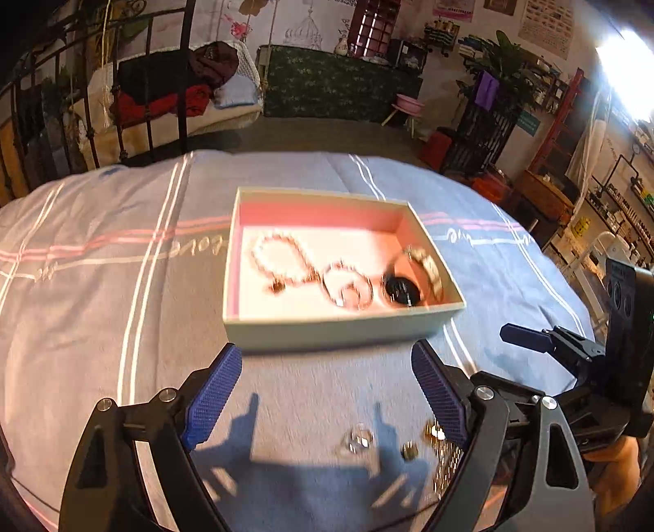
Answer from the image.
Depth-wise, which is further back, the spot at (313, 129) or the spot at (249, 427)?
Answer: spot at (313, 129)
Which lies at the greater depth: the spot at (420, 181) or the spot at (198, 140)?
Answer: spot at (198, 140)
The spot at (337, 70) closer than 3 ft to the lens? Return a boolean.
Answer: false
